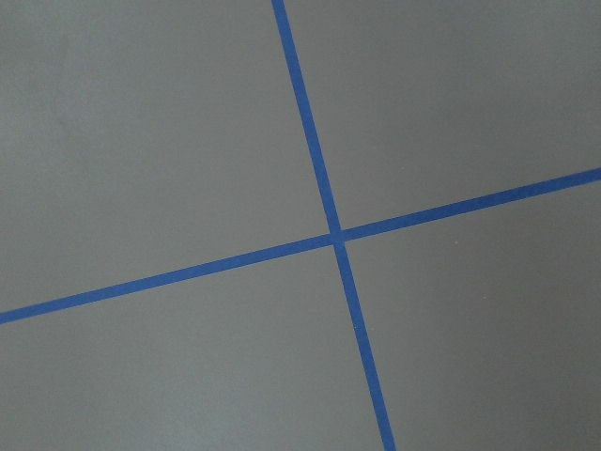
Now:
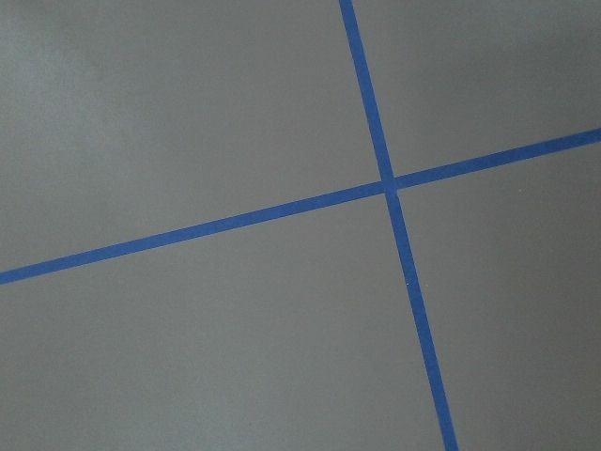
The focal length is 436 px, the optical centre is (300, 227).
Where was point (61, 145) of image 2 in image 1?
[33, 200]
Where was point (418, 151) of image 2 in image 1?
[363, 206]
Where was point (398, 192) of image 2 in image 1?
[345, 243]
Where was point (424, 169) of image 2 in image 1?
[369, 222]
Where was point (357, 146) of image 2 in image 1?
[307, 201]
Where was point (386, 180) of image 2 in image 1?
[334, 233]
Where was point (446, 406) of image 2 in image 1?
[390, 436]
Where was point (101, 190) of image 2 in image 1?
[72, 242]
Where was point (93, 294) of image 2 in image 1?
[68, 337]
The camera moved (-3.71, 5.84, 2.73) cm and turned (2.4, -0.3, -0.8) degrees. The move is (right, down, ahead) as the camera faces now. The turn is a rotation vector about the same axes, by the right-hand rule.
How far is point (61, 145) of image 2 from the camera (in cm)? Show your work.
Same point in image 1: (33, 200)
Lens distortion: small
With the camera's turn undone = (33, 200) rotated by (-2.4, 0.3, 0.8) degrees = (37, 215)
Parallax in y = 215 - 145 = 70 px
Pixels from centre = 215 - 227 = -12 px
Depth = (focal length × move down - pixels from centre × move ahead) / parallax = (436 × 5.84 - (-12) × 2.73) / 70 = (2546.24 - (-32.76)) / 70 = 2579 / 70 = 36.8 cm
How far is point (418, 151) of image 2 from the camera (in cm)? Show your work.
Same point in image 1: (363, 206)
Lens distortion: small
With the camera's turn undone = (363, 206) rotated by (-2.4, 0.3, 0.8) degrees = (365, 225)
Parallax in y = 225 - 151 = 74 px
Pixels from centre = 225 - 227 = -2 px
Depth = (focal length × move down - pixels from centre × move ahead) / parallax = (436 × 5.84 - (-2) × 2.73) / 74 = (2546.24 - (-5.46)) / 74 = 2551.7 / 74 = 34.5 cm
